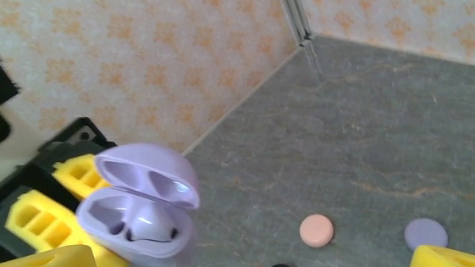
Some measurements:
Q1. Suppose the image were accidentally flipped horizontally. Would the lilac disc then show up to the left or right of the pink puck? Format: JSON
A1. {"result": "left"}

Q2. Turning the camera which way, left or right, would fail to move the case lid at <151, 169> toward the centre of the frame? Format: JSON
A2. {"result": "right"}

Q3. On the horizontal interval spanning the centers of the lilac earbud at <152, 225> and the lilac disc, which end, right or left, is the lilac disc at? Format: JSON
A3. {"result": "right"}

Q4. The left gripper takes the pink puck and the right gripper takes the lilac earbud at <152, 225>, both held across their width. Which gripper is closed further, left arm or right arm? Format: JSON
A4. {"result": "right arm"}

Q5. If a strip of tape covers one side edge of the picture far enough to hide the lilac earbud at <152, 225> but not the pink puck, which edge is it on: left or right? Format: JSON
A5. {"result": "left"}

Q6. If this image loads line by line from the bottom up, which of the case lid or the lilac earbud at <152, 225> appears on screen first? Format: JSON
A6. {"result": "the lilac earbud"}

